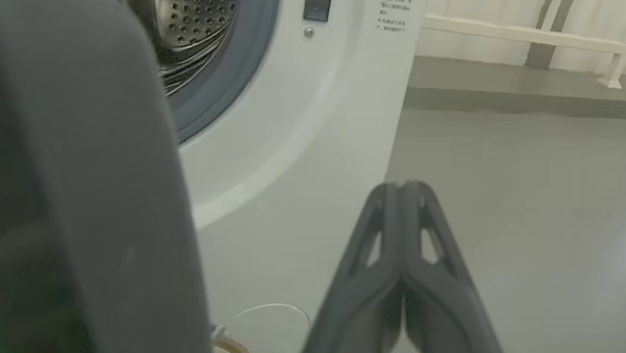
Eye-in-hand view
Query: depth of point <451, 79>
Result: 141.8 centimeters
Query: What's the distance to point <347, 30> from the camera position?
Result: 43.4 centimeters
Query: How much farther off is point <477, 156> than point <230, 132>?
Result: 69.6 centimeters
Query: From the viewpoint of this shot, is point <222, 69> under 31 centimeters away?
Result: no
